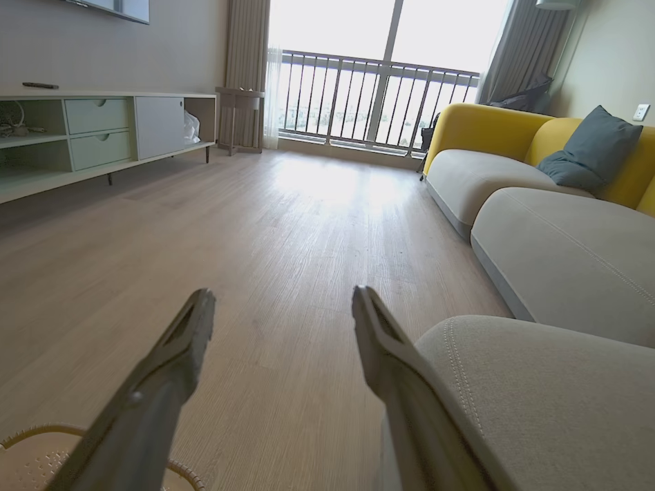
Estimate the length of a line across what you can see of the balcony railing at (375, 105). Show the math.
Actual size ≈ 80.4 cm
Edge pixels: (371, 148), (381, 61)
Size in the image = sqrt((381 - 371)^2 + (148 - 61)^2) = 88 px
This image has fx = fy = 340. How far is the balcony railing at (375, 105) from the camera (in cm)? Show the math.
Distance = focal length * actual size / size in the image = 340 * 80.4 / 88 = 310.6 cm
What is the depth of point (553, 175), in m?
1.569
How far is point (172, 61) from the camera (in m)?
2.461
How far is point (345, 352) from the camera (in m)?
0.877
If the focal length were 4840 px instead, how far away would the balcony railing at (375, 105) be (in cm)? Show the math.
Distance = focal length * actual size / size in the image = 4840 * 80.4 / 88 = 4422.0 cm
